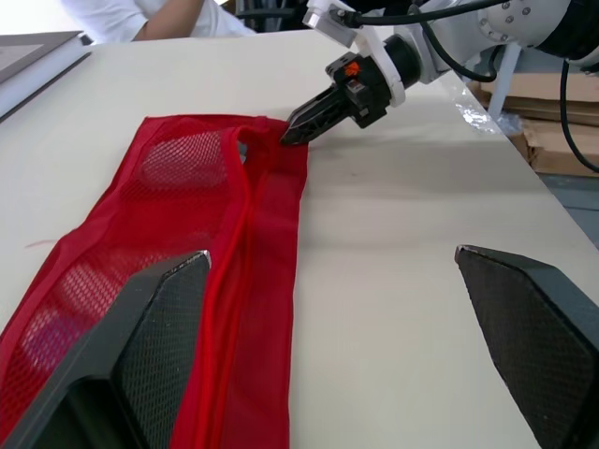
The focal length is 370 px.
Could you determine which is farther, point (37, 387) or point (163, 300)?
point (37, 387)

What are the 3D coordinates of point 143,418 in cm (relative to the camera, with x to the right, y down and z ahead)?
(-2.8, 3.3, 6.2)

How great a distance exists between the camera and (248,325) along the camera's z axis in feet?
0.673

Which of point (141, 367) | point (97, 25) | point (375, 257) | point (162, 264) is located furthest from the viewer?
point (97, 25)

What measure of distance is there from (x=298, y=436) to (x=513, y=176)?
0.262 meters

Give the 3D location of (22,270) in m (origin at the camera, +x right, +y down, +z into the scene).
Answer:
(-0.195, 0.030, 0.249)

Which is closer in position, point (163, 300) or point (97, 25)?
point (163, 300)

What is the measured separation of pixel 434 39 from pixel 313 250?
0.189 metres

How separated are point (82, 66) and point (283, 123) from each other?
0.431m

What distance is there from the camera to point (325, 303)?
8.63 inches

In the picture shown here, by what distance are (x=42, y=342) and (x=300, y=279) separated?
0.483 ft

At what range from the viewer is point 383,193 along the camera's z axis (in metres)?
0.292

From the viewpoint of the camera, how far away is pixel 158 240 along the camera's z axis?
0.799 feet

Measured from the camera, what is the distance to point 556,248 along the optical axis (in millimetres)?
246

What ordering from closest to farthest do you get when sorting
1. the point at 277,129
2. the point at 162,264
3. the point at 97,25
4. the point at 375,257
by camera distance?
the point at 162,264, the point at 375,257, the point at 277,129, the point at 97,25

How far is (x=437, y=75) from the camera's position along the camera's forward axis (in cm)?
31.2

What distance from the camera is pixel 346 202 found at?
28.7 centimetres

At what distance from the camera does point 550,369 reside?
0.066m

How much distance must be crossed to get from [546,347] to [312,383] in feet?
0.450

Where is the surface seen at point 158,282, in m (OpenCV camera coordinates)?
(-0.029, 0.011, 0.073)

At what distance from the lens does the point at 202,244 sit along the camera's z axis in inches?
9.31

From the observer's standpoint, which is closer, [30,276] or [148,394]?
[148,394]

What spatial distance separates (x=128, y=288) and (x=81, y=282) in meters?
0.176
